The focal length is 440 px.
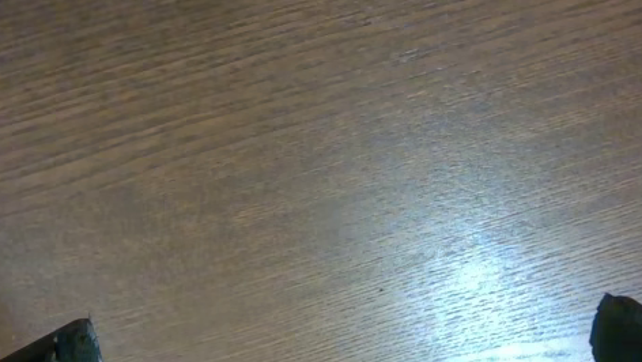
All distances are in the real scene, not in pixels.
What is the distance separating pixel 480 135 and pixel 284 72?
9.3cm

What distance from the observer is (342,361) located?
0.750 feet

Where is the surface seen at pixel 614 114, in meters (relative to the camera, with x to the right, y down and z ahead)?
(0.138, -0.031, 0.209)

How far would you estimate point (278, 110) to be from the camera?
188 millimetres

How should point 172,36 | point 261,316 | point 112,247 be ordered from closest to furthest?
point 172,36
point 112,247
point 261,316

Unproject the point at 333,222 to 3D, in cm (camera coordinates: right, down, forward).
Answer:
(0.6, 1.9, 20.6)

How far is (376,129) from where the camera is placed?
0.20 metres

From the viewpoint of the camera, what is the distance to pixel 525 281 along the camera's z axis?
0.752ft

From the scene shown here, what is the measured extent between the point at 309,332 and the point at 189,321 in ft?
0.19

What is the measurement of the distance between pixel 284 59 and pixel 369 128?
0.154 ft

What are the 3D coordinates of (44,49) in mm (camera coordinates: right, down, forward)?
(-108, -51, 169)

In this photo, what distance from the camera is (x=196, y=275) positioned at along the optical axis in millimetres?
204

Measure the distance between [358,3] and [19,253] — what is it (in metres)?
0.18

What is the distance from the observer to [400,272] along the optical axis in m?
0.22

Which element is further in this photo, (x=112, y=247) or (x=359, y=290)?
(x=359, y=290)

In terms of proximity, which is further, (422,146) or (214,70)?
(422,146)

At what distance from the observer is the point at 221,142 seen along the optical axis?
18.8 cm

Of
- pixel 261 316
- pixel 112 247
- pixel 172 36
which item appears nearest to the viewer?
pixel 172 36

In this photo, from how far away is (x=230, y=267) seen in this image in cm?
20.5

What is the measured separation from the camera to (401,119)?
0.20 metres

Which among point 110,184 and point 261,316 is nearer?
point 110,184

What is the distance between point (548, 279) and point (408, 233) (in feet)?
0.27

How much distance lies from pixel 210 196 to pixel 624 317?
156mm
